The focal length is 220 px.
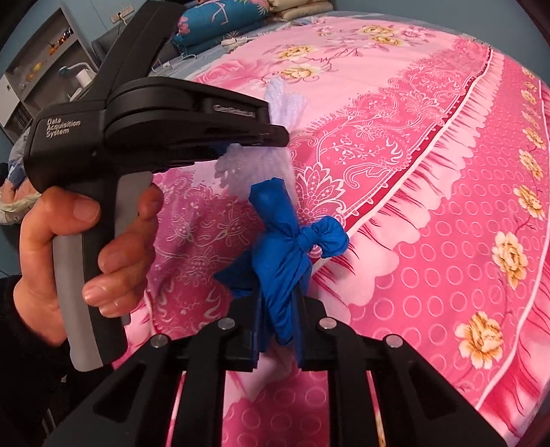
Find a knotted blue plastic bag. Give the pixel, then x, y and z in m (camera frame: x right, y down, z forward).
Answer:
(285,243), at (0.006, 0.012, 0.129)

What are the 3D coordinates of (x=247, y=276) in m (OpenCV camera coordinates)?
(-0.017, 0.032, 0.130)

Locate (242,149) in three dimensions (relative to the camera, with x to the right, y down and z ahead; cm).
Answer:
(-2.4, -5.6, 15.6)

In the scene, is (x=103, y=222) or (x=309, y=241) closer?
(x=103, y=222)

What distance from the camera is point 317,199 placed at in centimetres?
18.9

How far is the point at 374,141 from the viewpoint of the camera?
213 millimetres

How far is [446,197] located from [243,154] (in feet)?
0.60

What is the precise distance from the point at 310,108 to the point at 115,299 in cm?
31.0

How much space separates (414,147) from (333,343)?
0.722ft

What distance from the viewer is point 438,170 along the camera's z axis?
17.0 centimetres

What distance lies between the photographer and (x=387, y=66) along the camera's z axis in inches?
11.77

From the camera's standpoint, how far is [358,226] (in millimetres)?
164

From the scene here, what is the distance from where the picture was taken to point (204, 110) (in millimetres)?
78

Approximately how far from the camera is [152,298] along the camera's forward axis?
180 millimetres

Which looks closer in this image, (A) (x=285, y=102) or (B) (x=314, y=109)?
(A) (x=285, y=102)

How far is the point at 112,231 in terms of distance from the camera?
0.286ft

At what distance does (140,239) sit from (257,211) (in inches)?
2.99

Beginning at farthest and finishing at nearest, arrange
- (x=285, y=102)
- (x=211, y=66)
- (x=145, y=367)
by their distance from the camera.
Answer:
(x=211, y=66), (x=285, y=102), (x=145, y=367)
